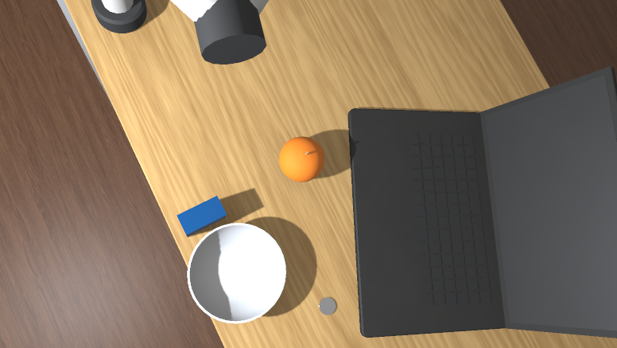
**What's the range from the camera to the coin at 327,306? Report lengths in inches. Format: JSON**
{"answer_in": 27.9}

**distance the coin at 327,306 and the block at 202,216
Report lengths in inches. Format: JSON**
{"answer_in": 8.7}

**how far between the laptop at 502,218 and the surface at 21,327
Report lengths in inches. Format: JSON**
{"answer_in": 50.5}

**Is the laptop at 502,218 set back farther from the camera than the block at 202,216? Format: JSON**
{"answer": true}

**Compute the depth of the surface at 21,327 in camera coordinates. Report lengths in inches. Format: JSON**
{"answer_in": 53.1}

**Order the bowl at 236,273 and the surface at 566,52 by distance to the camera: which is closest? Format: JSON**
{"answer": "bowl at 236,273"}

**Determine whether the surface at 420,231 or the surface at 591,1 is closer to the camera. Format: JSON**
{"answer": "surface at 420,231"}

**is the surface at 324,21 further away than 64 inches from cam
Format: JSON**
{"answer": false}

